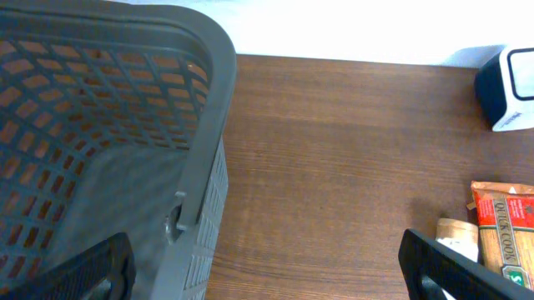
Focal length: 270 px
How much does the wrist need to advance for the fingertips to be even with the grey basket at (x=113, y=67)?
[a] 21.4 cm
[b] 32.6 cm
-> a
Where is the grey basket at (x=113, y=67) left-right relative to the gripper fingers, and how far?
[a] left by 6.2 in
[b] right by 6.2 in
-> a
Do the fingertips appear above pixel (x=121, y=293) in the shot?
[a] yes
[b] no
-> a
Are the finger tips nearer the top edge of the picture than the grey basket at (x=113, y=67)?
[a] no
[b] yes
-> a
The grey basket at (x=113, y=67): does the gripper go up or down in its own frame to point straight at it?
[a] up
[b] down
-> a
